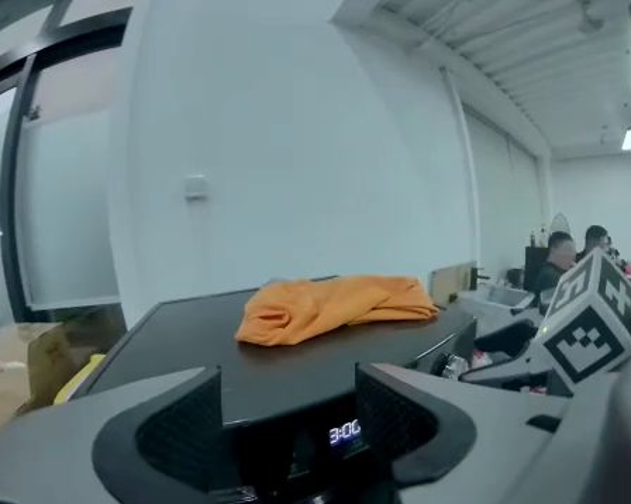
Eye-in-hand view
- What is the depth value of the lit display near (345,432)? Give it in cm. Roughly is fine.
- 19 cm.
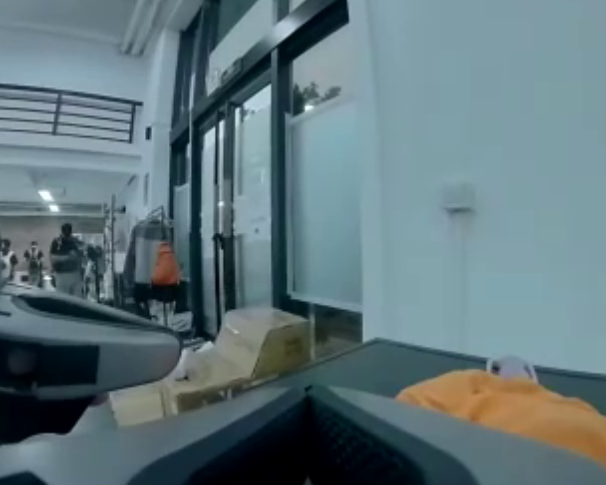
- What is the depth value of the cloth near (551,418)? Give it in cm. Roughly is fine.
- 24 cm.
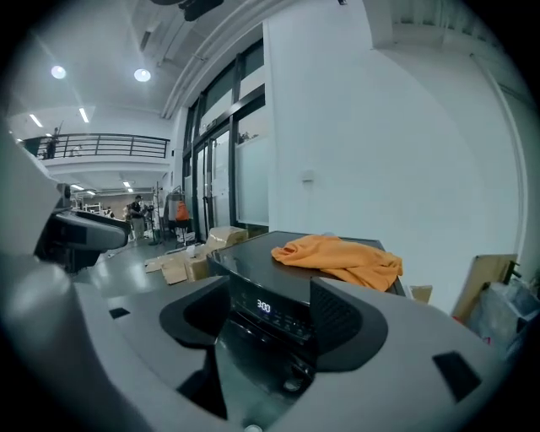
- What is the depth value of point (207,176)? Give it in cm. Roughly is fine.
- 245 cm.
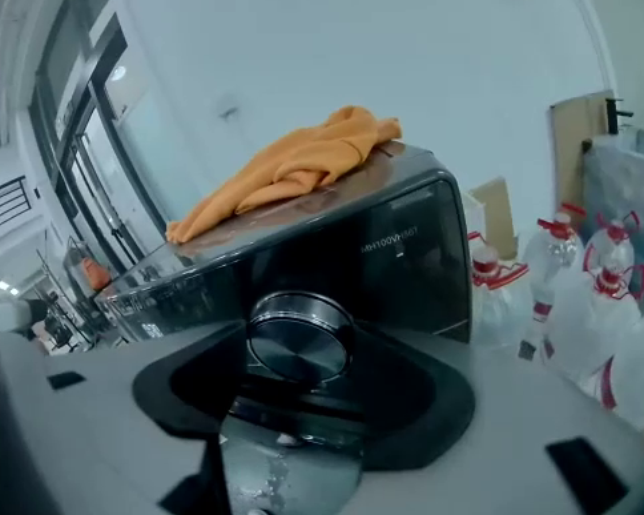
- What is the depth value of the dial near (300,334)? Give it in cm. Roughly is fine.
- 10 cm.
